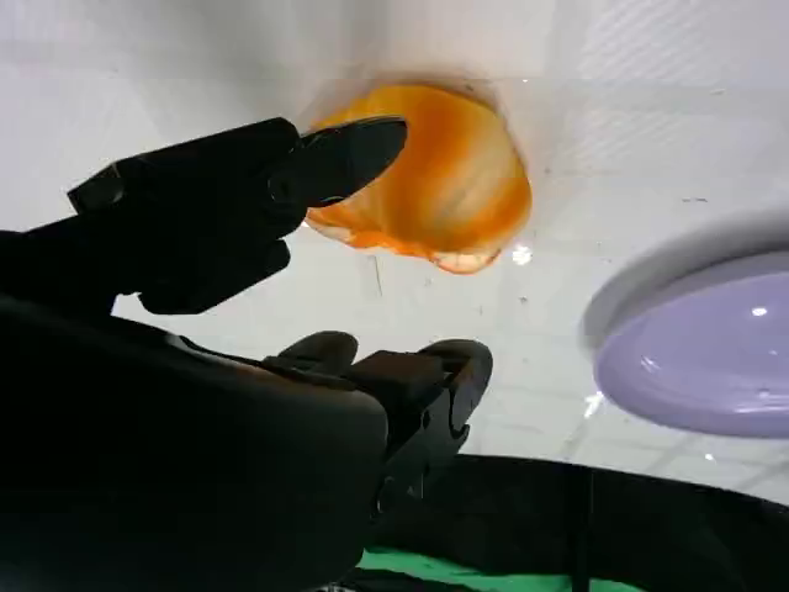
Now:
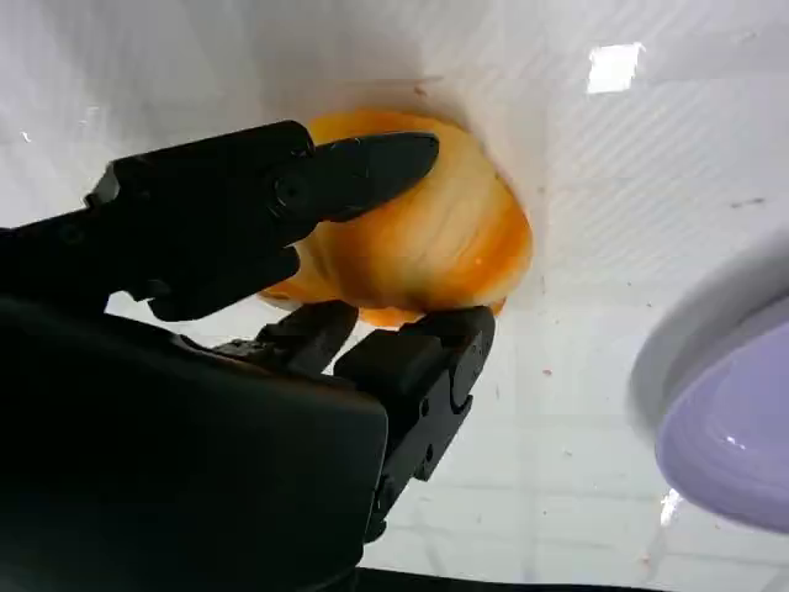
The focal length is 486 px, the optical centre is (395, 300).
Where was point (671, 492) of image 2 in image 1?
[597, 394]
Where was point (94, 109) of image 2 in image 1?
[185, 51]
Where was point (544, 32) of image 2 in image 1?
[574, 61]
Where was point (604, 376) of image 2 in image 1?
[567, 307]
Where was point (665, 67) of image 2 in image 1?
[655, 100]
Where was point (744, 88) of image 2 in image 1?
[706, 124]
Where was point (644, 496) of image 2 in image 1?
[578, 396]
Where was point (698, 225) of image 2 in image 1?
[656, 210]
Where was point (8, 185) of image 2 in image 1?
[85, 100]
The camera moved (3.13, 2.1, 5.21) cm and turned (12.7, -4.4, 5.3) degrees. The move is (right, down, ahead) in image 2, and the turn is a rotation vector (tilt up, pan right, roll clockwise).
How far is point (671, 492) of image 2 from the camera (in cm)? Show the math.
In image 1: (597, 394)
Lens distortion: small
Without the rotation = (597, 394) rotated by (-12.7, 4.4, -5.3) degrees = (672, 495)
Disparity in y = 495 - 492 = 3 px, too small to triangulate
Depth: about 27.9 cm
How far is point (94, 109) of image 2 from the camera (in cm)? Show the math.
In image 1: (185, 51)
Lens distortion: small
Without the rotation = (185, 51) rotated by (-12.7, 4.4, -5.3) degrees = (227, 196)
Disparity in x = 227 - 94 = 133 px
Pixels from centre = 227 - 395 = -168 px
Depth = (focal length * move right - pixels from centre * move ahead) / disparity = (486 * 3.13 - (-168) * 5.21) / 133 = (1521.18 - (-875.28)) / 133 = 2396.46 / 133 = 18.0 cm
